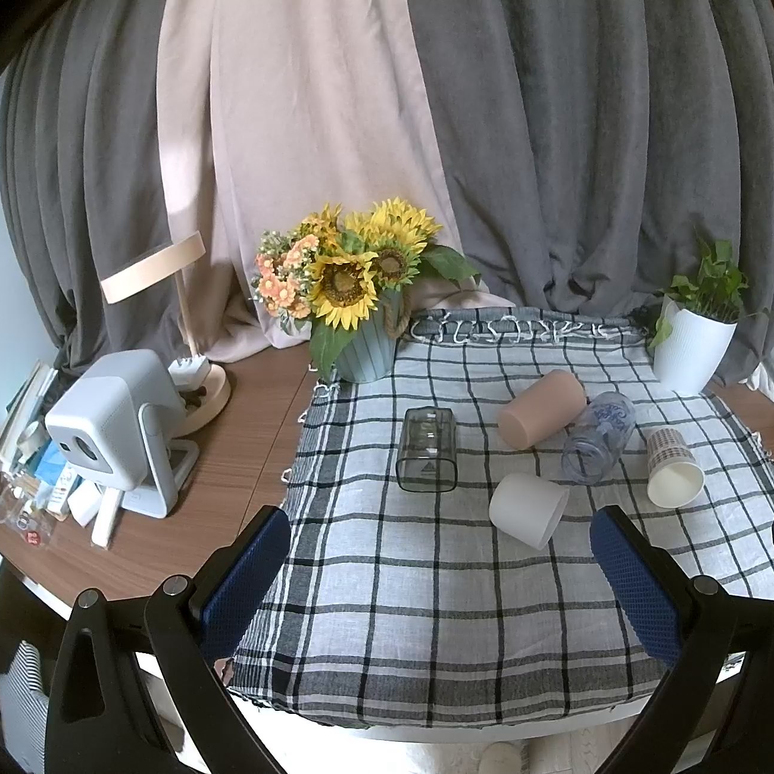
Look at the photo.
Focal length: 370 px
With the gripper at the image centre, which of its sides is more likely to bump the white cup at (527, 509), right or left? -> right
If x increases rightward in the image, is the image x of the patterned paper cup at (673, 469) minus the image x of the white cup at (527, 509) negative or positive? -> positive
